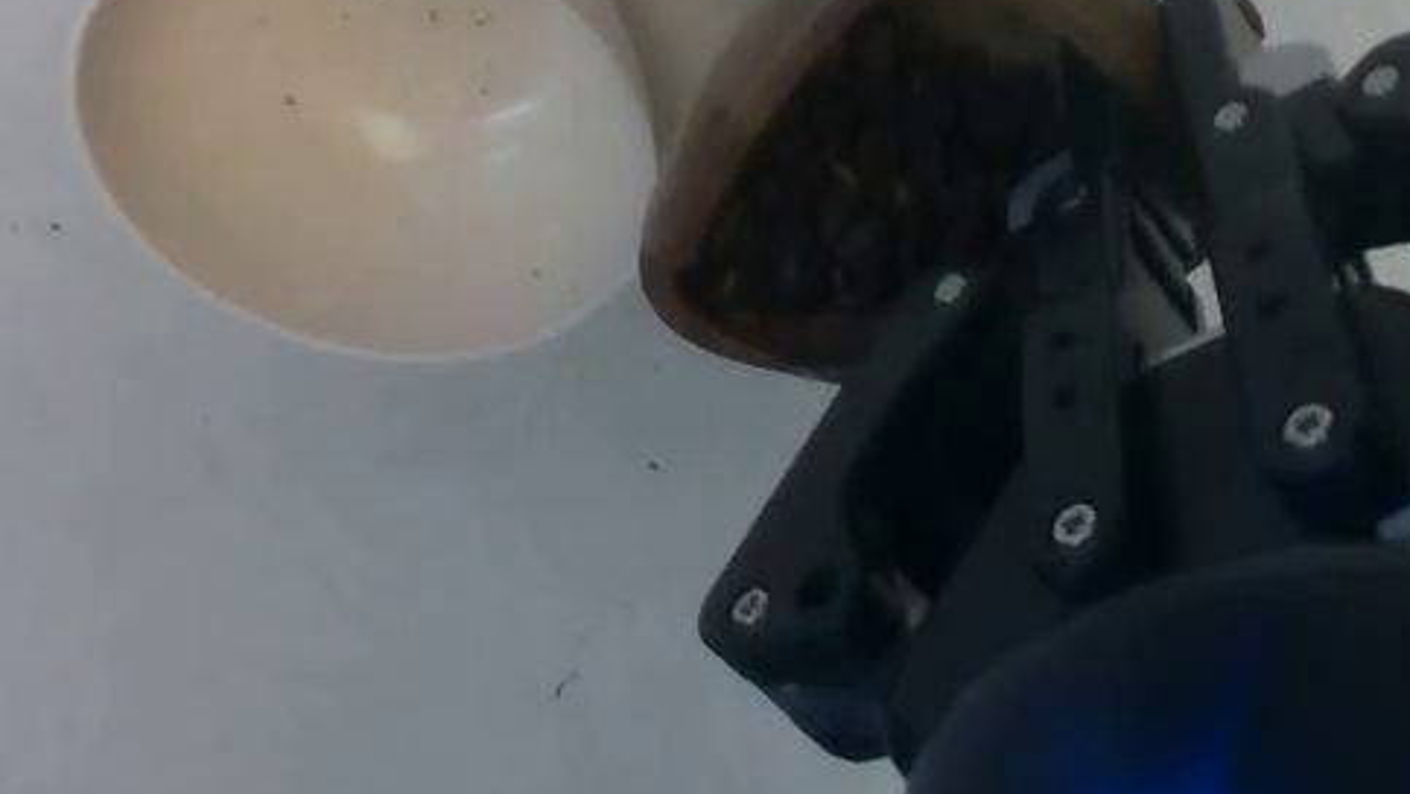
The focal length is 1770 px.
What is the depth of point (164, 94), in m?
0.387
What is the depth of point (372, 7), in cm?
40.7
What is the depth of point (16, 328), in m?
0.483
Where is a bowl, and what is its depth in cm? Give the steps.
Location: (351, 109)
Opposite edges: (132, 224), (621, 15)
Span in pixels = √((621 − 132)² + (224 − 15)²) = 532 px
True span ≈ 11.7 cm
Depth = focal length × true span ÷ span in pixels = 1770 × 11.7 ÷ 532 = 38.9 cm
